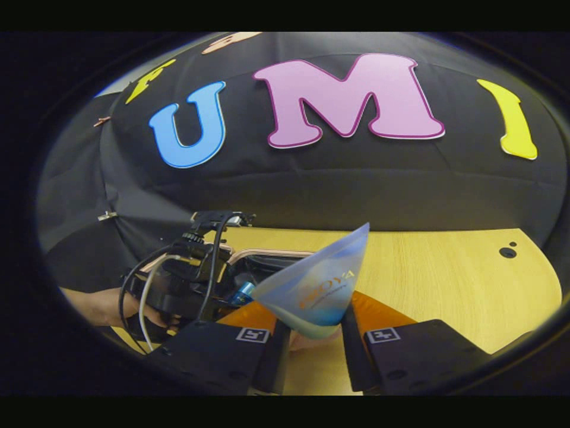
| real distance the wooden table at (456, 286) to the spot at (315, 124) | 18.5 in. |
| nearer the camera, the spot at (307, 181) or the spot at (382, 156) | The spot at (382, 156). |
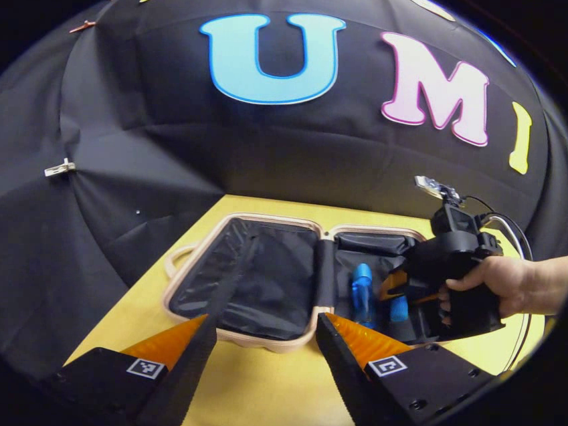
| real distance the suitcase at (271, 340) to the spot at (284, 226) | 11.6 in. |
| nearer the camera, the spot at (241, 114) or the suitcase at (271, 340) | The suitcase at (271, 340). |
